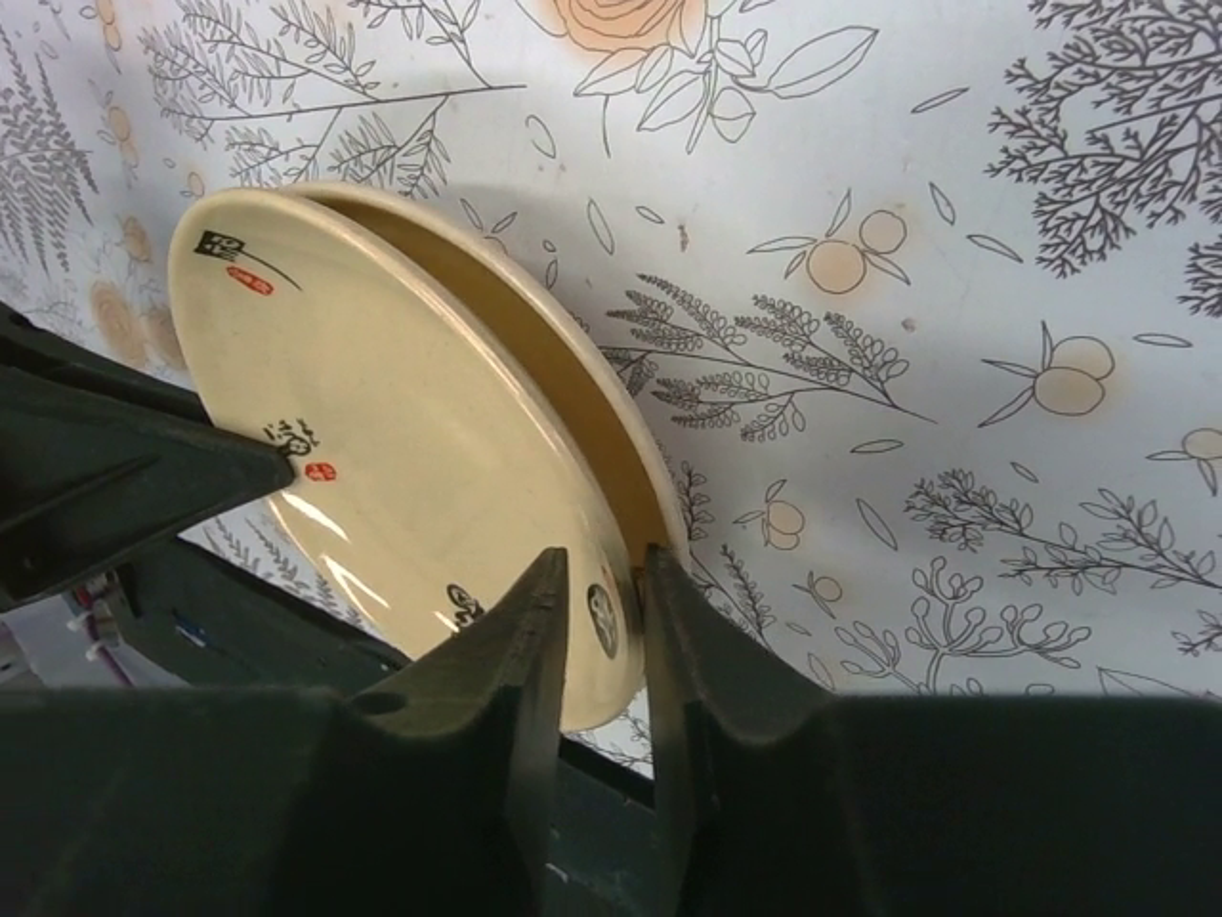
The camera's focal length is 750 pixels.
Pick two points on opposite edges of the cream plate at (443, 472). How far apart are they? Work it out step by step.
Real span ~ 14.5 cm
Opposite edges: (194, 206), (623, 706)
Span in pixels = sqrt((623 - 194)**2 + (706 - 206)**2) = 659 px
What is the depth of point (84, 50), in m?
0.256
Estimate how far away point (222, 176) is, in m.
0.243
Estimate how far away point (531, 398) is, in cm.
12.5
